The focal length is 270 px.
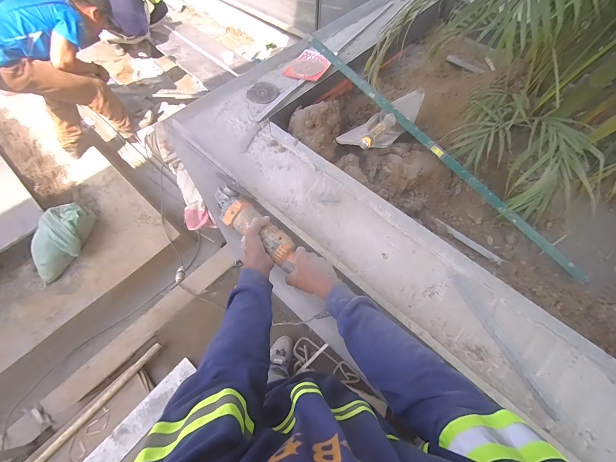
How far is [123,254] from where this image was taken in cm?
166.9

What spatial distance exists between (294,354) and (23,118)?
2274mm

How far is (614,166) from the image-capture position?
0.74m

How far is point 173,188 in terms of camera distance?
2.02 m

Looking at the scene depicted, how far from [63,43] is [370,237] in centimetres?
183.0

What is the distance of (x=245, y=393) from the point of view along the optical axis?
0.35 metres

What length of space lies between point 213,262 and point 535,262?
151.4 centimetres

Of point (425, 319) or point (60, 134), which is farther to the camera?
point (60, 134)

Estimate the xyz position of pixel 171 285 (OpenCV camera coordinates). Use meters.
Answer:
(-0.903, 0.359, 1.773)

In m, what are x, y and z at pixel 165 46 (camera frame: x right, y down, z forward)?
(-1.192, -1.542, 2.235)

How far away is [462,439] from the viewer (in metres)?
0.29

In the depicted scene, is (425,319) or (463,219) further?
(463,219)

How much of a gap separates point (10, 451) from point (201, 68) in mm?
2412

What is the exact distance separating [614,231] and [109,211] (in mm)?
2399

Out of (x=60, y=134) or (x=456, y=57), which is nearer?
(x=456, y=57)

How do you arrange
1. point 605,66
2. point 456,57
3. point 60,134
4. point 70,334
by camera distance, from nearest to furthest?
point 605,66
point 456,57
point 70,334
point 60,134

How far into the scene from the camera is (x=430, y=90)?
0.97m

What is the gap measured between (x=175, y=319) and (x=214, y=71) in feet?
5.86

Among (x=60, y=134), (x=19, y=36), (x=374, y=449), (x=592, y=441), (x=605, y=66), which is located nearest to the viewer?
(x=374, y=449)

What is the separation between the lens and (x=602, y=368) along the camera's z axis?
0.52 metres

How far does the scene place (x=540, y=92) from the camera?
680mm

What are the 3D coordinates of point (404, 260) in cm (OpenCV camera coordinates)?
(22.8, 6.9, 63.4)

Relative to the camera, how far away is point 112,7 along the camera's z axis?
190.6 cm
